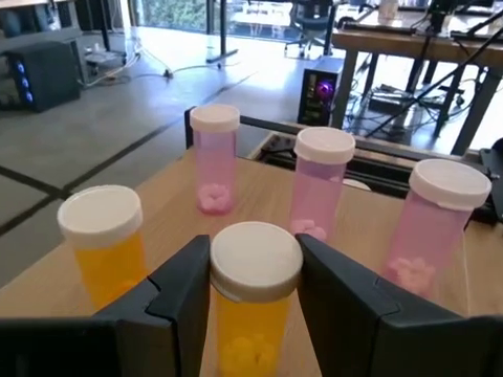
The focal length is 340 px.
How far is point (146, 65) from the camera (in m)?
3.91
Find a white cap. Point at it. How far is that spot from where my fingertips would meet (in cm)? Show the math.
Where the fingertips would meet: pixel (251, 251), depth ~ 11.0 cm
White cap: pixel (255, 250), depth ~ 9.3 cm
Ahead = object depth - fingertip depth = 9.3 - 11.0 = -1.7 cm
Right of the fingertips ~ -0.1 cm
Down from the fingertips ~ -0.3 cm
Straight-line distance = sqrt(ahead**2 + right**2 + down**2) = sqrt((-1.7)**2 + (-0.1)**2 + (-0.3)**2) = 1.7 cm
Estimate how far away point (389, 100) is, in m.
2.51
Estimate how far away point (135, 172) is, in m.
2.06
